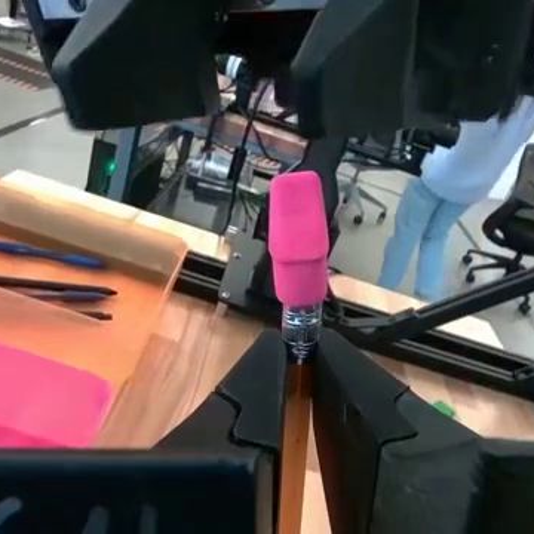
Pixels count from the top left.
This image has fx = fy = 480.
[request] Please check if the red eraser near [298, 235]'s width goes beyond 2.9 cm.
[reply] No.
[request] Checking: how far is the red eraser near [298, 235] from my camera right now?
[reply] 9.2 cm.
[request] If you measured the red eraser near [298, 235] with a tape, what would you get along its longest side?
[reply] around 2.6 cm
